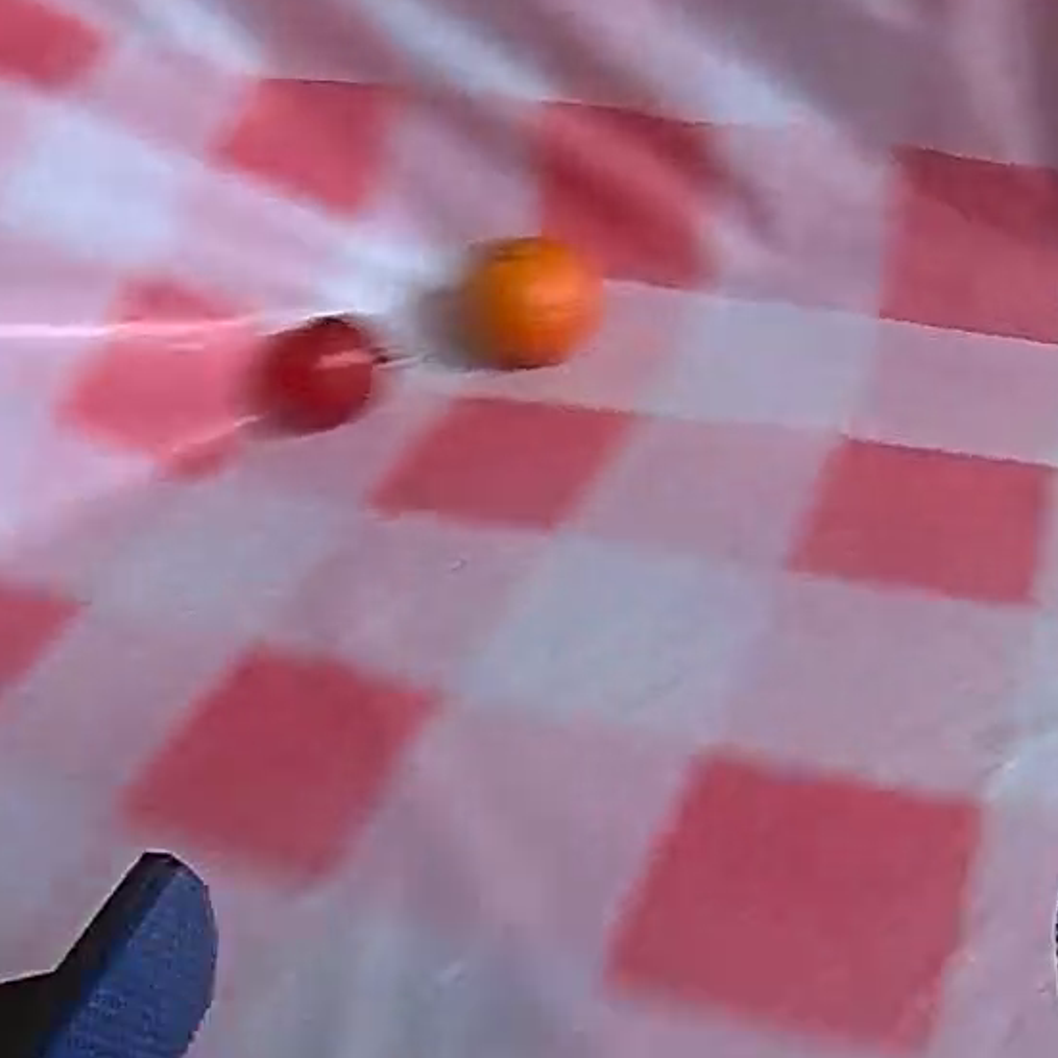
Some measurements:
Q1. A crop window is centered on the tomato located at <319, 371>. To re-center it on the orange located at <530, 304>, which way should it slide, left or right?
1. left 2. right
A1. 2.

Q2. If the tomato located at <319, 371> is tapped gently on its left side as the camera sees it, so it shifts a bit, are the orange located at <530, 304> and the tomato located at <319, 371> closer together or further apart afterwards?
1. closer together 2. further apart
A2. 1.

